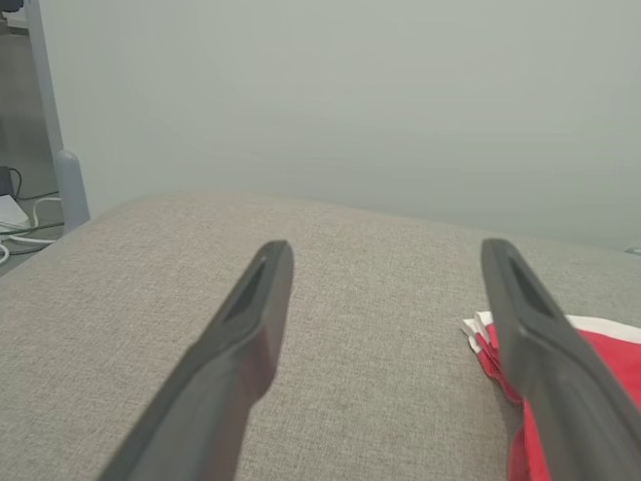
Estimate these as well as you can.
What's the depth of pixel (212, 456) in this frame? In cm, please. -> 6.8
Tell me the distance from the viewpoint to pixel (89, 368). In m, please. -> 0.278
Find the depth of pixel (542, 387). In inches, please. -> 2.8
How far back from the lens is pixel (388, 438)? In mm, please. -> 230
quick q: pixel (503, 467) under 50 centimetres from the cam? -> yes
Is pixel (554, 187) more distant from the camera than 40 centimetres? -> yes
